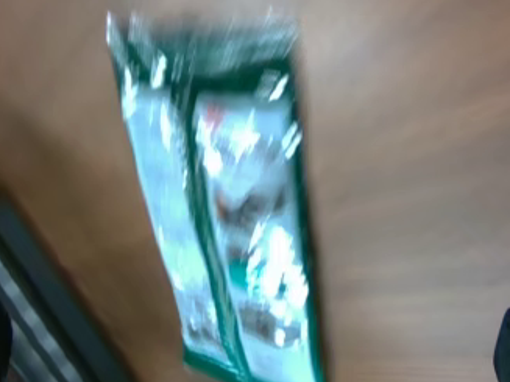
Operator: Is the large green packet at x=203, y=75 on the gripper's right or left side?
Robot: Left
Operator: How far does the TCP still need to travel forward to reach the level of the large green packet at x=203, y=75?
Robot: ~21.4 cm
